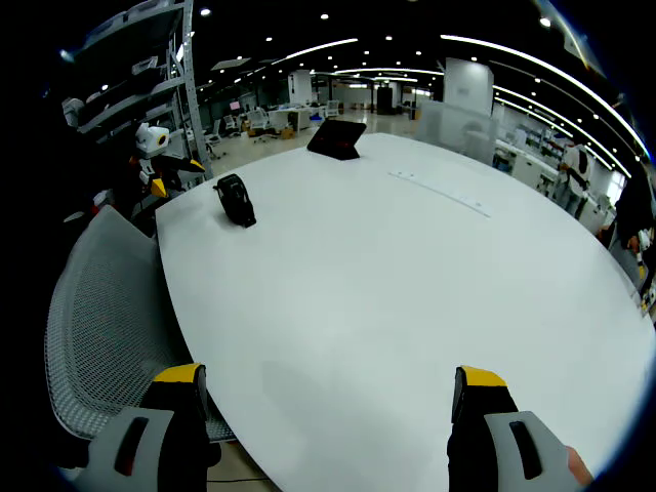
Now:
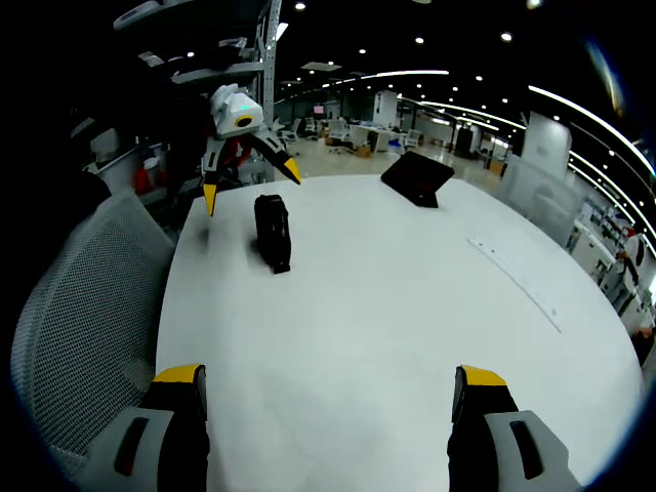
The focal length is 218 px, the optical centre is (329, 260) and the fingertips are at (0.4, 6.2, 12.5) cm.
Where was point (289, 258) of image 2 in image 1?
[254, 215]
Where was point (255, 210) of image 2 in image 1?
[218, 191]
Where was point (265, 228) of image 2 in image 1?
[230, 198]
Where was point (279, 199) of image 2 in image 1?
[235, 176]
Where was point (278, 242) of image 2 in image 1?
[242, 205]
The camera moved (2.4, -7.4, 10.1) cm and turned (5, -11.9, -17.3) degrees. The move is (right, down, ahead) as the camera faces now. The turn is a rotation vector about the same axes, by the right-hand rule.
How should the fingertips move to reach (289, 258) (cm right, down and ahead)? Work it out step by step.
In image 1: (254, 215)
Lens distortion: too large to triangulate
Depth by eye: about 31.5 cm
Right of the camera = (x - centre x) * depth / focal length = (289 - 329) * 31.5 / 218 = -5.8 cm
Down from the camera = (y - centre y) * depth / focal length = (258 - 260) * 31.5 / 218 = -0.3 cm
From the fingertips = (right, down, depth) - fingertips = (-5.8, -0.3, 31.5) - (0.4, 6.2, 12.5) = (-6.2, -6.5, 19.0) cm
If I closed now, would that point be between the fingertips? no
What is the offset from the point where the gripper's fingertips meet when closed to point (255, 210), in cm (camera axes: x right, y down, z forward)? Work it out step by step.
In image 1: (218, 191)
Lens distortion: too large to triangulate
Depth by eye: about 31.8 cm
Right of the camera: about -11.5 cm
Down from the camera: about -7.8 cm
From the fingertips = (right, down, depth) - fingertips = (-11.5, -7.8, 31.8) - (0.4, 6.2, 12.5) = (-11.9, -14.0, 19.3) cm
If I closed now, would that point be between the fingertips? no
